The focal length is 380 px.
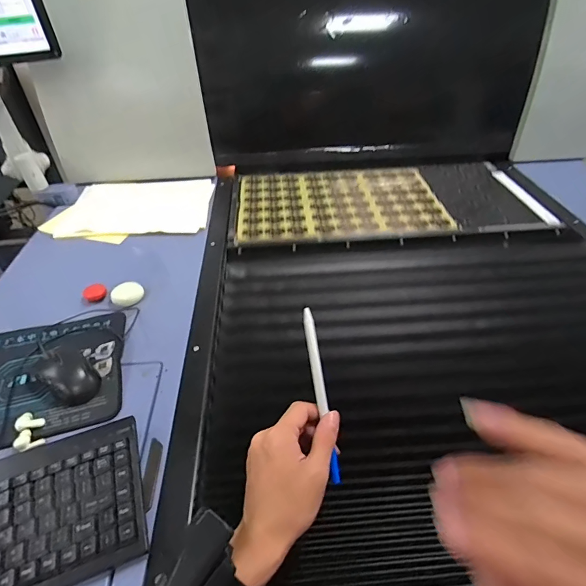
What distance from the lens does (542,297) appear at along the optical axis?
644mm

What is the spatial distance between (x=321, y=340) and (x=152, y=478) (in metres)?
0.30

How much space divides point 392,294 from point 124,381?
44.5 cm

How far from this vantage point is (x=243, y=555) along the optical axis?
0.985ft

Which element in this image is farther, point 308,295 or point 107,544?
point 308,295

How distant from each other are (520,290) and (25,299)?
2.848ft

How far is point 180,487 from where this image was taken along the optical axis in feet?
1.36

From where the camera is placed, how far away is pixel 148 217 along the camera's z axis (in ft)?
2.71

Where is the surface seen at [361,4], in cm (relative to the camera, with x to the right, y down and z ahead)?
(23.0, -96.5, 127.3)

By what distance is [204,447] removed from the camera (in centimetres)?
45.5

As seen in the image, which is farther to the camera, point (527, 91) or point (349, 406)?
point (527, 91)

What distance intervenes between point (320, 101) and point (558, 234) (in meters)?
1.15

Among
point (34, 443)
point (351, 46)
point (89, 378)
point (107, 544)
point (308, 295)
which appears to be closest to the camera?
point (107, 544)

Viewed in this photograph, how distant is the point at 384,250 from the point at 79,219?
65.2 centimetres

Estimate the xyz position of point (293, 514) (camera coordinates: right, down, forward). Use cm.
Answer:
(0.0, 18.6, 31.9)

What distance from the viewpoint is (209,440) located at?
46.4cm

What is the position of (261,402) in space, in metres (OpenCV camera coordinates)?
(-0.042, 0.147, 0.512)

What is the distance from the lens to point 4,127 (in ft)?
2.70

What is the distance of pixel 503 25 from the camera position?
93.1 cm

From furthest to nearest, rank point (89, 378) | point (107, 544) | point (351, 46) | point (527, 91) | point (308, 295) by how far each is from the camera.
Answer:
point (351, 46)
point (527, 91)
point (308, 295)
point (89, 378)
point (107, 544)

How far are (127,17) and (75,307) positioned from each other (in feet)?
2.07

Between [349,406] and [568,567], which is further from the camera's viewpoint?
[349,406]

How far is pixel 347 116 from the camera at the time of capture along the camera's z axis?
1.52m
